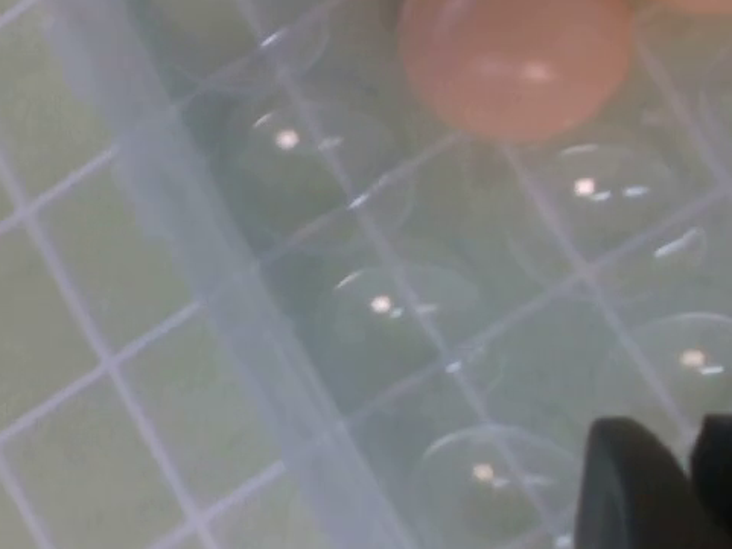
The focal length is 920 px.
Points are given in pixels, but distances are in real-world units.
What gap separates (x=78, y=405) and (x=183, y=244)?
2.16 inches

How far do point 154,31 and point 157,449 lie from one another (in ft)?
0.389

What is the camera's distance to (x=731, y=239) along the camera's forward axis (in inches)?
9.46

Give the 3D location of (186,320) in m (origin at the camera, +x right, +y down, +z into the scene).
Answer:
(-0.050, 0.013, 0.255)

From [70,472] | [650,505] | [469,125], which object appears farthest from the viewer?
[70,472]

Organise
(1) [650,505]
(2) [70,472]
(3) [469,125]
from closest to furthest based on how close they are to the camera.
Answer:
(1) [650,505] → (3) [469,125] → (2) [70,472]

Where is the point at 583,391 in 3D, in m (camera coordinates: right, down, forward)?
(0.056, 0.030, 0.241)

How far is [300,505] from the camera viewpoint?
24.6 centimetres

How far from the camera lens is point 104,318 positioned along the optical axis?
0.258m

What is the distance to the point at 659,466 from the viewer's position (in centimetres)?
9.9

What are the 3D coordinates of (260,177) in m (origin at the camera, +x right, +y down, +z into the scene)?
(-0.029, -0.027, 0.256)

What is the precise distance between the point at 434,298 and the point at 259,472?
67mm

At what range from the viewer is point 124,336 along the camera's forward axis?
256 mm

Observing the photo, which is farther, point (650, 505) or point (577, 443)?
point (577, 443)

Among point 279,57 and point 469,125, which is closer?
point 469,125

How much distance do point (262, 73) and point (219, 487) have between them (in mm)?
116

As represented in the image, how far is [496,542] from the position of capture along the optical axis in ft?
0.786

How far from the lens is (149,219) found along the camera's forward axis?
259 millimetres

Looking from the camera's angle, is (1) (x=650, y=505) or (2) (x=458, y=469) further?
(2) (x=458, y=469)

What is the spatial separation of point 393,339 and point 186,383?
5.9 cm

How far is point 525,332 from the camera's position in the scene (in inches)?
9.60

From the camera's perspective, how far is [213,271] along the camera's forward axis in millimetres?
255

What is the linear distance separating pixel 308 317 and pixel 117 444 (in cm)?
6.5
